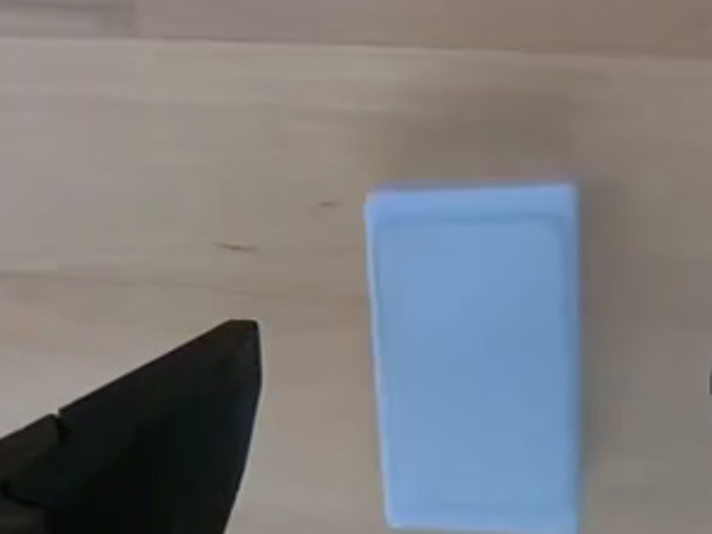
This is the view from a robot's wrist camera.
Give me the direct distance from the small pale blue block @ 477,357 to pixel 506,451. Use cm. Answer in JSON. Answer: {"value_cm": 1.8}
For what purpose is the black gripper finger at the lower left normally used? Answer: Grasping and holding objects
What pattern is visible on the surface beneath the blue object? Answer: Wood grain
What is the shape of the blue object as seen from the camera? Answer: Rectangular
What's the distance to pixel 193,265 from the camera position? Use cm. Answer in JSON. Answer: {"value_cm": 15.9}
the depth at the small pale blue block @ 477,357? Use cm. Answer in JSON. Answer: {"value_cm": 13.5}
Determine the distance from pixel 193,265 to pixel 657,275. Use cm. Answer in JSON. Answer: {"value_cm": 9.0}
